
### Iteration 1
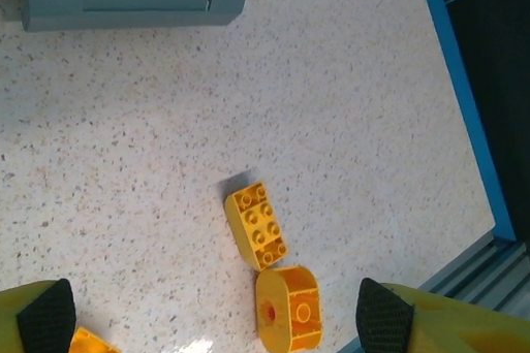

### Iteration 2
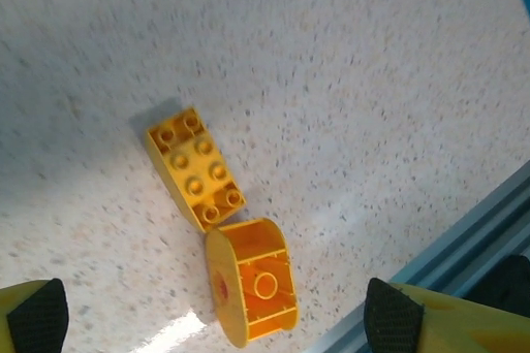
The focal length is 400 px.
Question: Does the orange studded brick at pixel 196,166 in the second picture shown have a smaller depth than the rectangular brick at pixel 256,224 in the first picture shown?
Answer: yep

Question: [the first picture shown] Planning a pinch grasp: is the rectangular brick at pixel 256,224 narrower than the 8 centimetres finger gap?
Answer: yep

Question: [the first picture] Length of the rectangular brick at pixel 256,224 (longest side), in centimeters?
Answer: 6.3 centimetres

